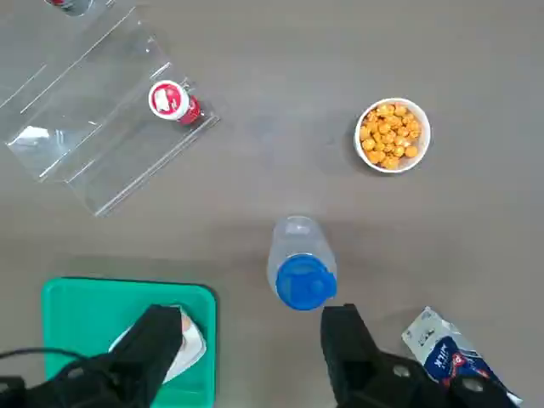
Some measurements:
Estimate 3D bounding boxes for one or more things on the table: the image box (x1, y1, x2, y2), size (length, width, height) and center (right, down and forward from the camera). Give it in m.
1. clear bottle with blue lid: [267, 216, 337, 310], [0.078, 0.067, 0.248], [0.038, 0.067, 0.484] m

